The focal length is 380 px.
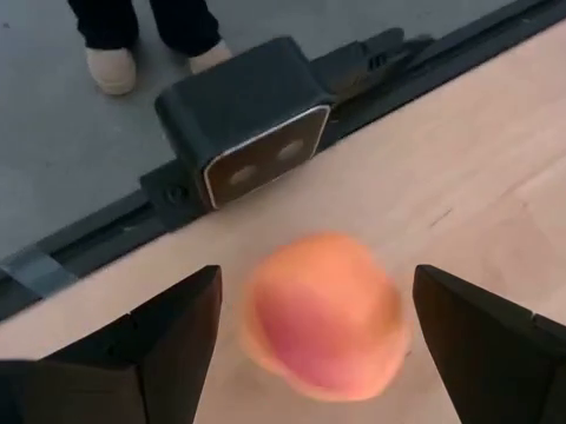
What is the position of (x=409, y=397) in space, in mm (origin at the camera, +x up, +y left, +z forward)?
(-70, -48, 143)

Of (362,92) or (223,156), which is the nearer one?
(223,156)

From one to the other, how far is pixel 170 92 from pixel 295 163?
51 millimetres

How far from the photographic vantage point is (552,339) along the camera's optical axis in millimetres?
64

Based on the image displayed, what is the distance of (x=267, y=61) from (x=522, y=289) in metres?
0.137

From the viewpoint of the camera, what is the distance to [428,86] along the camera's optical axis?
16.7 cm

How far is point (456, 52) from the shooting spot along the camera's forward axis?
0.173 metres

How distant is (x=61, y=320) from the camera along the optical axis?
0.134 metres

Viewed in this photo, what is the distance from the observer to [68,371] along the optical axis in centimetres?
4.1

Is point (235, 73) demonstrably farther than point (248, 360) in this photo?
No

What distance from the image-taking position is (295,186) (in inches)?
6.02

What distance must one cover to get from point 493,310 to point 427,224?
83 mm

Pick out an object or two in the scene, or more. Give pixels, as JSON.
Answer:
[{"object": "round peach-orange fruit", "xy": [324, 312]}]

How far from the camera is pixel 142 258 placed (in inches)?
5.57

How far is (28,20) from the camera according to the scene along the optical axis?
2.850 feet

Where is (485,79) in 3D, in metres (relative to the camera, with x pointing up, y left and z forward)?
(0.060, -0.092, 0.173)

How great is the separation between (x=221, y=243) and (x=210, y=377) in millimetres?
48

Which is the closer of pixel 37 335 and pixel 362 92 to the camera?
pixel 37 335
